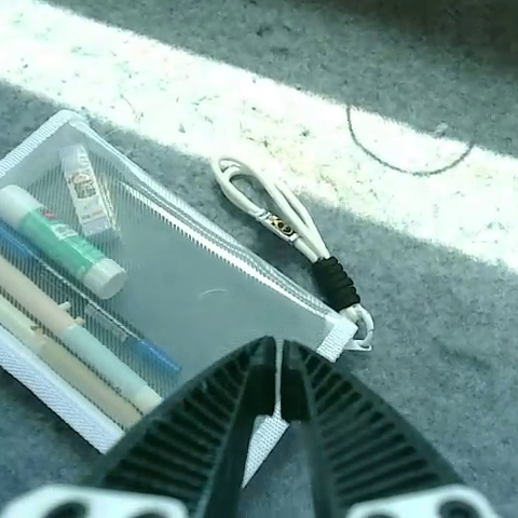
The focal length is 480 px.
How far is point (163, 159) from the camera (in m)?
0.30
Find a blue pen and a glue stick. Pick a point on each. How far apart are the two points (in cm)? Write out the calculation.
Blue pen: pixel (12, 245), depth ≈ 27.1 cm
Glue stick: pixel (12, 204), depth ≈ 27.8 cm
Gap in the image plane ≈ 2.4 cm
Depth gap = 27.8 - 27.1 = 0.7 cm
Distance = sqrt(gap in the image plane^2 + depth gap^2) = sqrt(2.4^2 + 0.7^2) = 2.5 cm
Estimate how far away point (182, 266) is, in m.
0.28
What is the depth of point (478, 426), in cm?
26.0
